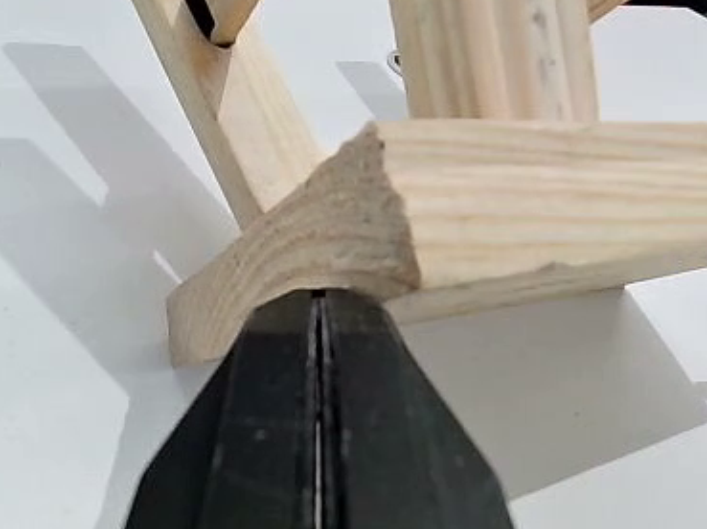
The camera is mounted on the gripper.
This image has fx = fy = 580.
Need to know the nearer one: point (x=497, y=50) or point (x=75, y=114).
point (x=497, y=50)
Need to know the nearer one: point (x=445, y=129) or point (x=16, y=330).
point (x=445, y=129)
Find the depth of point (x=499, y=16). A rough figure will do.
~0.11 m
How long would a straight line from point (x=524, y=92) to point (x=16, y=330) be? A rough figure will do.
~0.17 m
